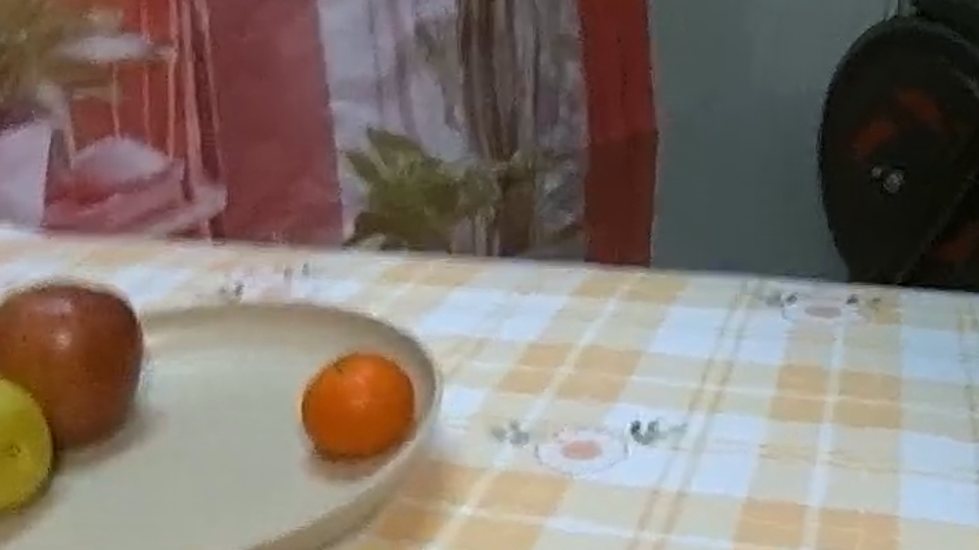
If the beige plate at (210, 494) were nudged toward the picture's centre line, which way would it travel, right or left?
right

Stitching this image onto the right end of a panorama, would the red apple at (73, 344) sit nearer the stitch line than the far edge?
yes

To slide the red apple away from the small orange at (356, 406), which way should I push it, left or right, from the camera's view?
left

Want the beige plate at (210, 494) farther from the image centre? Push it from which side, left or right?
right

